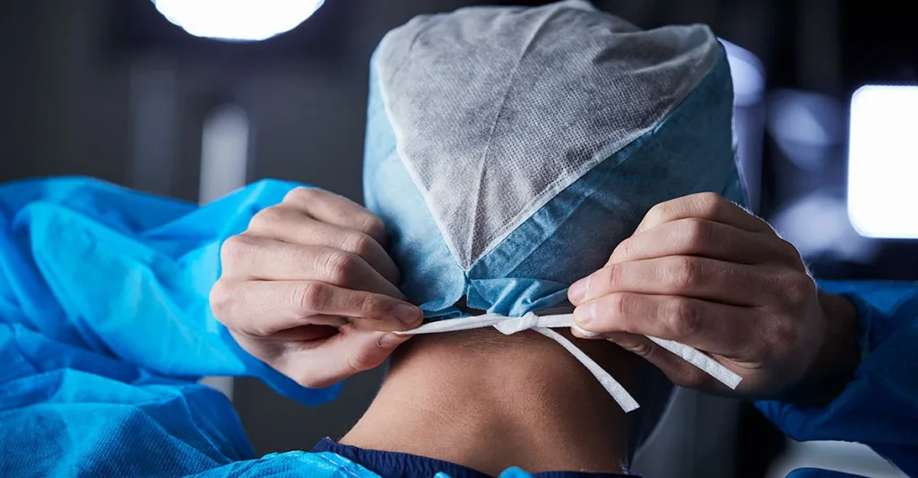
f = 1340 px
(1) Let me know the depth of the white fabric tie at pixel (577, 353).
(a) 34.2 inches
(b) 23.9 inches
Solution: b
